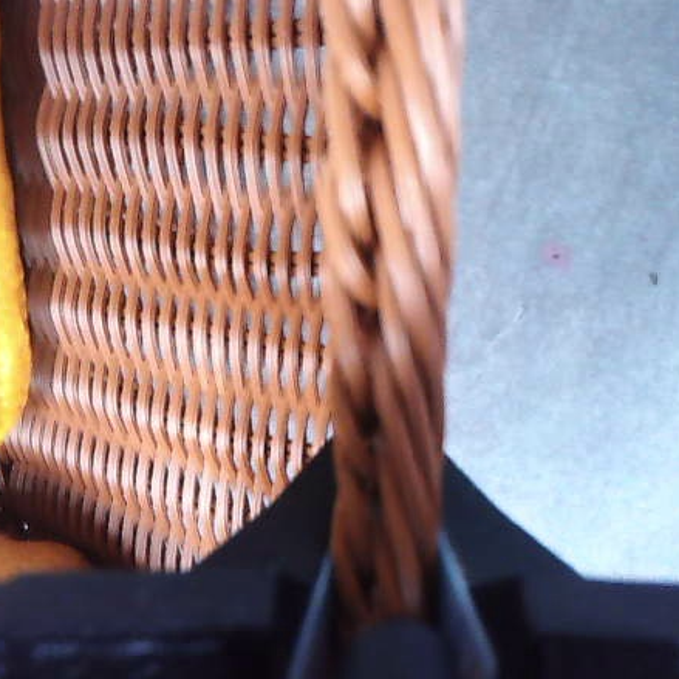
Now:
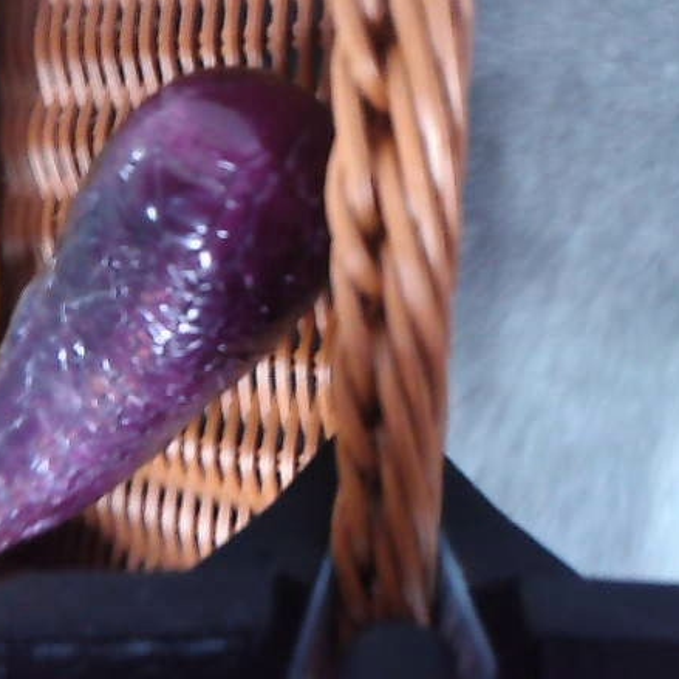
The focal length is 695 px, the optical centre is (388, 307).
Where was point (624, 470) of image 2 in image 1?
[604, 134]
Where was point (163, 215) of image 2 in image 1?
moved
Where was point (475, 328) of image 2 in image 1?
[521, 56]
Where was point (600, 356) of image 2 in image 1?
[593, 67]
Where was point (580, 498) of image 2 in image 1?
[579, 155]
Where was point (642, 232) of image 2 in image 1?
out of view
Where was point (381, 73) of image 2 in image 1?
moved
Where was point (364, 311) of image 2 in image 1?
moved
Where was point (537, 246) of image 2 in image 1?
[559, 4]
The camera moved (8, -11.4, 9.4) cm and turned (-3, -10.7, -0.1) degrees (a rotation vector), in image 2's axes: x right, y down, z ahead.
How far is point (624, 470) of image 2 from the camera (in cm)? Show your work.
Same point in image 1: (604, 134)
Lens distortion: small
Without the rotation = (604, 134) rotated by (3, 10.7, 0.1) degrees = (762, 79)
Disparity in y = 79 - 470 = -391 px
Pixels from centre = 79 - 307 = -228 px
Depth = (focal length · move down - pixels from centre · move ahead) / disparity = (695 · (-11.4) - (-228) · 9.4) / (-391) = (-7923 - (-2143.2)) / (-391) = -5779.8 / (-391) = 14.8 cm
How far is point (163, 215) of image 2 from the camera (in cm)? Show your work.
Same point in image 1: it moved, so can't triangulate
Depth ≈ 11.1 cm
